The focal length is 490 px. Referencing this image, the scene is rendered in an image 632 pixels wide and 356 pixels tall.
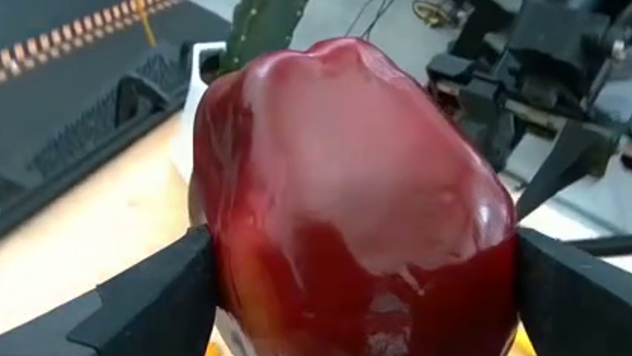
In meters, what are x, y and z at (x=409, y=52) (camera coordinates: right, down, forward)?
(0.596, -0.802, 3.095)

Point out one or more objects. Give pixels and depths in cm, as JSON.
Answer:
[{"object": "dark red apple", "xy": [352, 236], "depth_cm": 8.3}]

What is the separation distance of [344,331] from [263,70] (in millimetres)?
50

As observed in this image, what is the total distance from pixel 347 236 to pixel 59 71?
2.084 m

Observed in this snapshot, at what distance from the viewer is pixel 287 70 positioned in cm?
9.2

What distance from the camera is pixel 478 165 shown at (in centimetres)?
9.3

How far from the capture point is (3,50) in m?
1.851

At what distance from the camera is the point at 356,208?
0.084 metres

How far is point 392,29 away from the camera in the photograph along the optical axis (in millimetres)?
3271

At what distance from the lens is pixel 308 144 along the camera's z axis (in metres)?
0.086

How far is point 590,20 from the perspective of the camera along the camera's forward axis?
0.947 feet

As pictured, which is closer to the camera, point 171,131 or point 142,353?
point 142,353

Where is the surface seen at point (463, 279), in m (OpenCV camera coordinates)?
(0.026, 0.018, 0.087)

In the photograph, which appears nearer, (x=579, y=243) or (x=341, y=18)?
(x=579, y=243)

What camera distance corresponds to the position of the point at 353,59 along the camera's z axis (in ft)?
0.313

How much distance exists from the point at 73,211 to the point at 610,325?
515 mm

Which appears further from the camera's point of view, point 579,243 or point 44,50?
point 44,50

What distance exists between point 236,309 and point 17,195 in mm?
469
